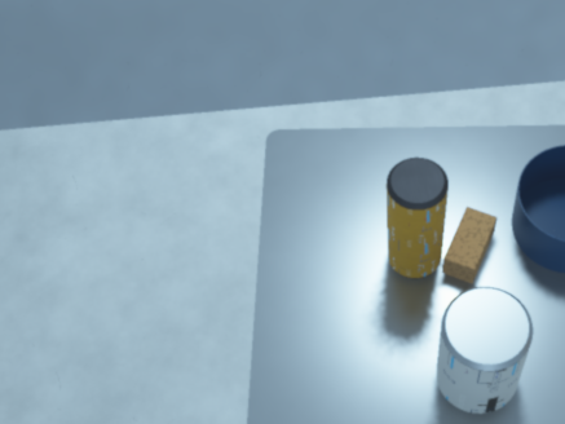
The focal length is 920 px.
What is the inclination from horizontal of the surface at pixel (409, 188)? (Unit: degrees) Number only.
0
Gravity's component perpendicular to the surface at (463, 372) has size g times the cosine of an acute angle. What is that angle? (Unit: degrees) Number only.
90
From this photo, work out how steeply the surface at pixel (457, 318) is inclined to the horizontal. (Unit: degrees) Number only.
0
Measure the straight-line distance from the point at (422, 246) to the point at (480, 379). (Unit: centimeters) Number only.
14.2
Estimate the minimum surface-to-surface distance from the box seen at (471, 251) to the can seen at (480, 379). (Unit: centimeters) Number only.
5.5
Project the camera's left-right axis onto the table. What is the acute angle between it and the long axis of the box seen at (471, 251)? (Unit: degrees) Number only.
63
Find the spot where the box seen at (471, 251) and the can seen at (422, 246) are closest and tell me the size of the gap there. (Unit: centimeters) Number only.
0.4
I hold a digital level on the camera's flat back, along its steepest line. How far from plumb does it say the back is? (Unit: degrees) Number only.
58
